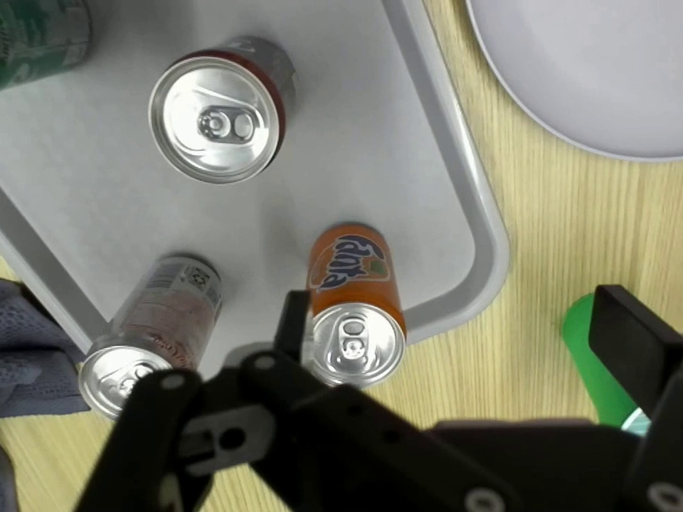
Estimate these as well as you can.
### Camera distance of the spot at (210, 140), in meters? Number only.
0.215

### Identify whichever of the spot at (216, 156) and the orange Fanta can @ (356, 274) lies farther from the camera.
orange Fanta can @ (356, 274)

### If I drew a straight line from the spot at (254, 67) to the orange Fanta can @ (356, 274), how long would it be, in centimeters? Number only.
12.1

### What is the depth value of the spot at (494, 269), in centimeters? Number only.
35.1

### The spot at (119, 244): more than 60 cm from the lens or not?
nope

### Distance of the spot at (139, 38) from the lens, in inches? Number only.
11.8

